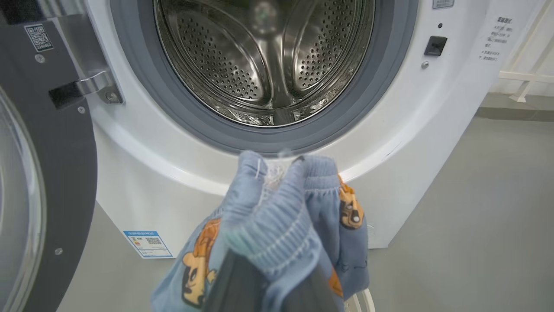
Report the depth value at the spot at (387, 66). Roughly is fine. Reply in plain English.
Answer:
The distance from the camera to the spot at (387, 66) is 25 cm.
distance camera the spot at (89, 155)
Roughly is fine. Reply in plain English.
Answer:
The estimated depth of the spot at (89, 155) from the camera is 22 cm.
What's the camera depth reading for the spot at (102, 21)? Roughly is fine. Reply in plain English.
Answer:
The photo places the spot at (102, 21) at a depth of 20 cm.
closest to cam between the spot at (291, 68) and the spot at (187, 96)? Reply in plain English.
Answer:
The nearer to the camera, of the spot at (291, 68) and the spot at (187, 96), is the spot at (187, 96).
Let me know the depth of the spot at (134, 169). Roughly is fine. Reply in plain English.
Answer:
The depth of the spot at (134, 169) is 29 cm.
Give me the depth of the spot at (130, 192). Roughly is fine. Reply in plain English.
Answer:
The spot at (130, 192) is at a depth of 32 cm.
Give me the direct distance from the spot at (130, 192) to the spot at (187, 96). Roughly is fine. Reply in plain English.
Answer:
From the spot at (130, 192) to the spot at (187, 96) it is 17 cm.
